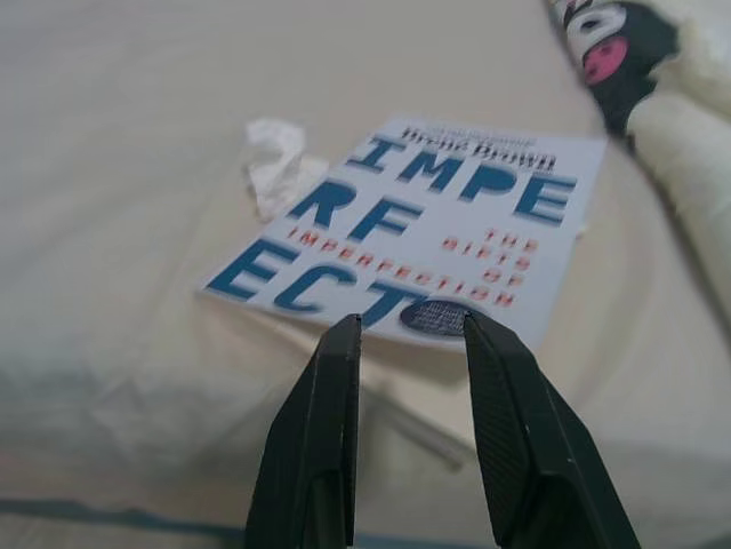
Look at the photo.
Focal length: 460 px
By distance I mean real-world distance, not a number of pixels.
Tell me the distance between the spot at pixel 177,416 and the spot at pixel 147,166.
0.155 m
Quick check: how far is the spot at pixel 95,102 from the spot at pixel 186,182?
0.106 m
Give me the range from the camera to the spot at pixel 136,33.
0.382 m
